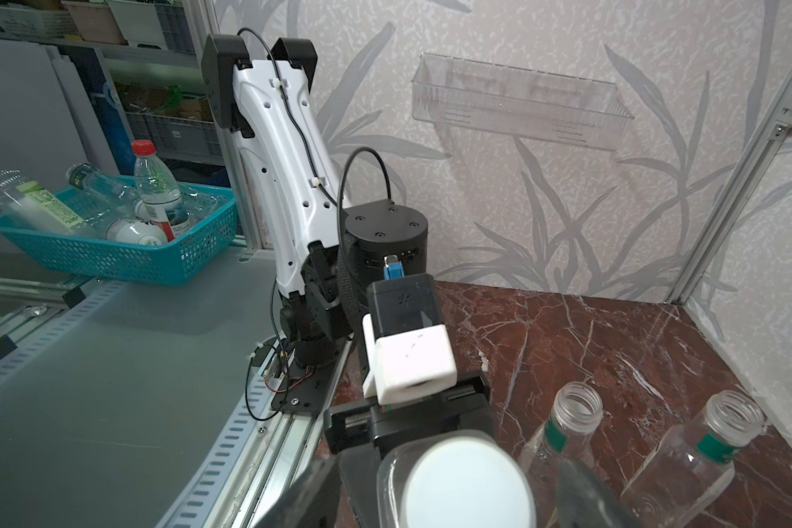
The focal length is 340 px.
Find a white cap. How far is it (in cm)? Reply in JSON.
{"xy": [467, 518], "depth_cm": 8.7}
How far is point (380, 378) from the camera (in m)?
0.14
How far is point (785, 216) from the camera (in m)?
0.59
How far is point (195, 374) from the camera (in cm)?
52.4
